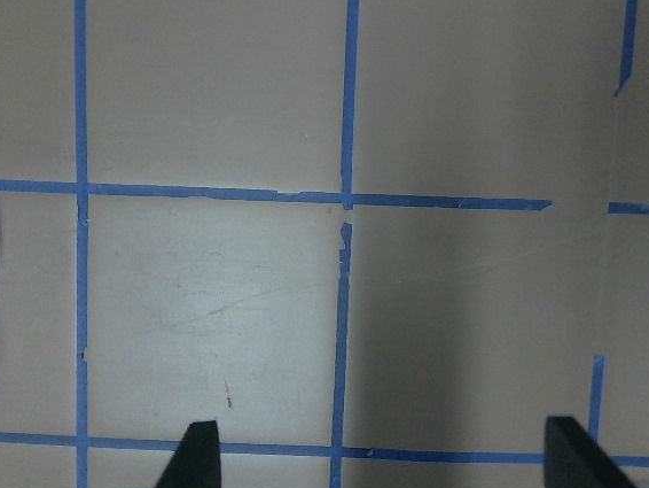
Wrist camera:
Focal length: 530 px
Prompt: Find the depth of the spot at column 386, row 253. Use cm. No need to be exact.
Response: Close to 48 cm.

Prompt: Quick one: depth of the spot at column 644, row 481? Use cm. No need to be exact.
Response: Depth: 50 cm.

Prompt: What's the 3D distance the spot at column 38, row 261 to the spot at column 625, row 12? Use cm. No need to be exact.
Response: Roughly 57 cm.

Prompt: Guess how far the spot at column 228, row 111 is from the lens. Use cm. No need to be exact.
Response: It's about 47 cm away.

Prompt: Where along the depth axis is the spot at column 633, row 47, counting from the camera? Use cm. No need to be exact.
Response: Approximately 46 cm.

